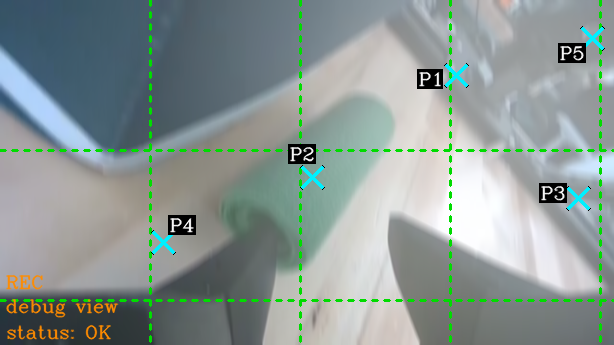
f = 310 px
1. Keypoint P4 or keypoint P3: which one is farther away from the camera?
Comparing how far keypoint P4 and keypoint P3 are from the camera, the farther is keypoint P3.
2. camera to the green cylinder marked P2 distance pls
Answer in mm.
The distance from the camera to the green cylinder marked P2 is 112 millimetres.
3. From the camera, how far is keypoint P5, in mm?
From the look of it, keypoint P5 is 273 millimetres from the camera.
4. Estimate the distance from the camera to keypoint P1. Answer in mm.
The range from the camera to keypoint P1 is 327 millimetres.
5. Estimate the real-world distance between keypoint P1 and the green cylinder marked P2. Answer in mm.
Measured in 3D, the distance from keypoint P1 to the green cylinder marked P2 is 285 millimetres.
